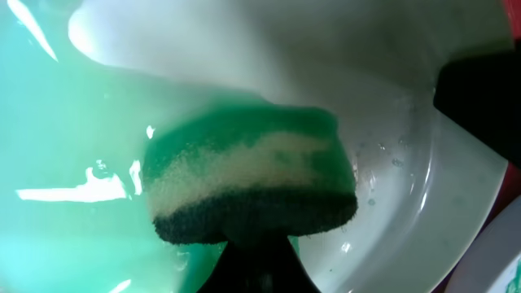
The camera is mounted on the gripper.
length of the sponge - 66 mm
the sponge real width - 41 mm
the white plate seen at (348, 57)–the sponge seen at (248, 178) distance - 46 mm
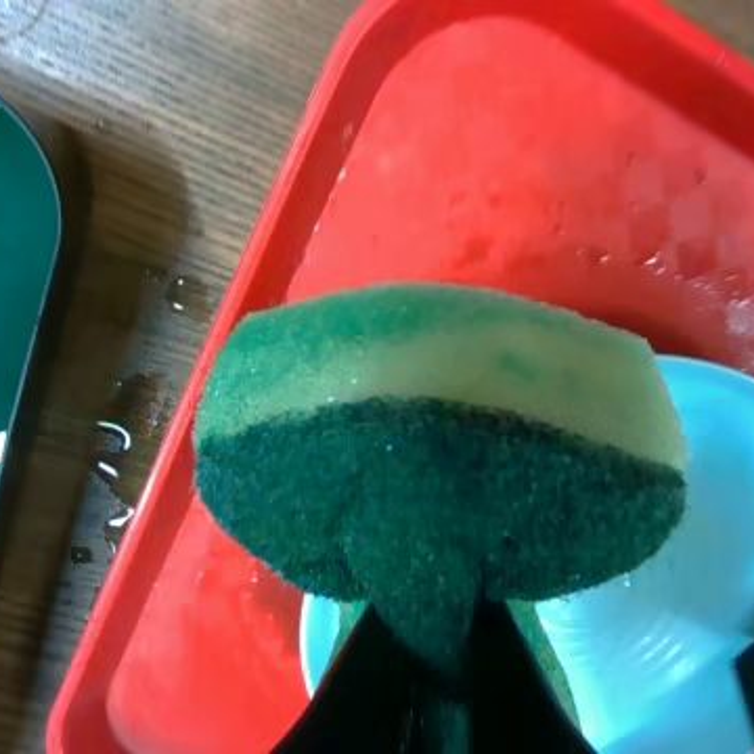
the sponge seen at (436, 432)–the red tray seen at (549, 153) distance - 131 mm
